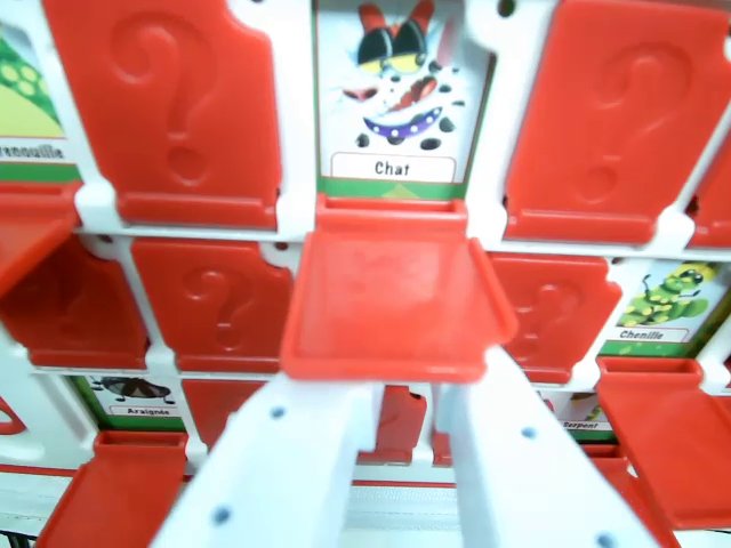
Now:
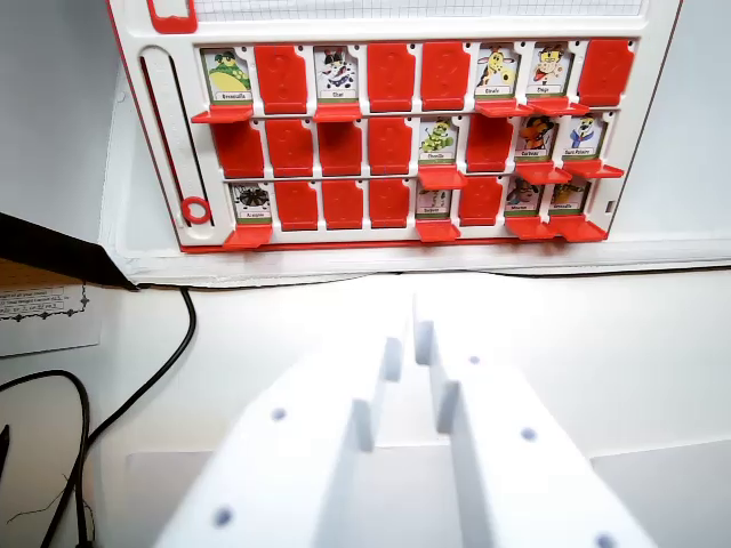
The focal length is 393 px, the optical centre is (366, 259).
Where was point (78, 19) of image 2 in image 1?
out of view
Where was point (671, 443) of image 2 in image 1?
out of view
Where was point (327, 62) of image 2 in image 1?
[366, 56]
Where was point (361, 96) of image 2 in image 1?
[479, 188]
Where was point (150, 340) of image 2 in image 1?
out of view
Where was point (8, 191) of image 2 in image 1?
out of view
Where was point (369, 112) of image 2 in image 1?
[499, 242]
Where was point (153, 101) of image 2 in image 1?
out of view
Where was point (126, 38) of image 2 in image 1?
out of view
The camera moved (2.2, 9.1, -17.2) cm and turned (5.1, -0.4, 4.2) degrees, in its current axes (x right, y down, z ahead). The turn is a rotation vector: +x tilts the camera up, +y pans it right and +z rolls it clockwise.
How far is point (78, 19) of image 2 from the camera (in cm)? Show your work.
Match in image 1: out of view, so can't triangulate
Depth by eye ≈ 27.0 cm
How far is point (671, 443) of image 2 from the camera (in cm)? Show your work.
Match in image 1: out of view, so can't triangulate
Depth by eye ≈ 27.6 cm
